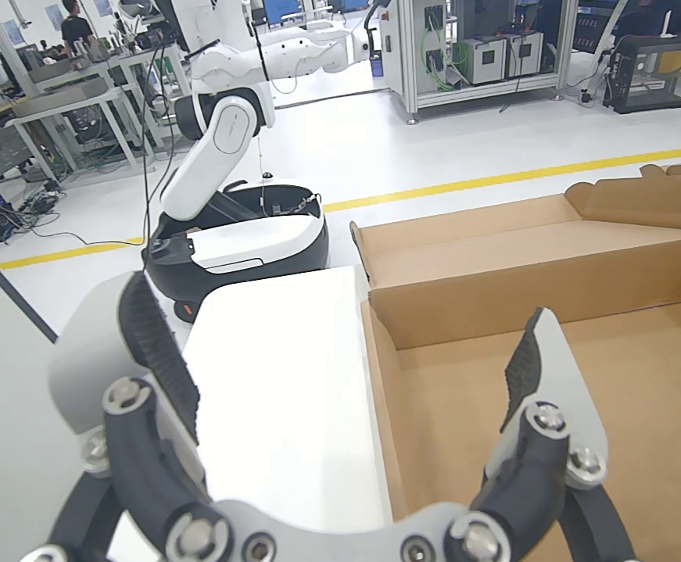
> Do you think the point at (117, 232) or the point at (417, 130) is closer to the camera? Use a full sentence.
Of the point at (117, 232) and the point at (417, 130), the one in front from the camera's view is the point at (117, 232).
> Need depth of the point at (78, 221) from the camera. In metres, please. Tell me briefly.
The depth of the point at (78, 221) is 2.55 m.
> How far is the point at (657, 516) located from the point at (591, 271), in metres? Use a full sentence.
The estimated distance from the point at (591, 271) to the point at (657, 516) is 0.19 m.
> Is the point at (657, 516) set back farther from the camera than the point at (591, 271)?
No.
> For this photo, is the point at (263, 143) or the point at (490, 132) closer to the camera? Use a full sentence.
Of the point at (263, 143) and the point at (490, 132), the lower depth value goes to the point at (490, 132).
> how far is it the point at (490, 132) to the point at (417, 130)
In metres, please. Use a full sentence.
The real-world distance between the point at (490, 132) and the point at (417, 130) is approximately 0.50 m.
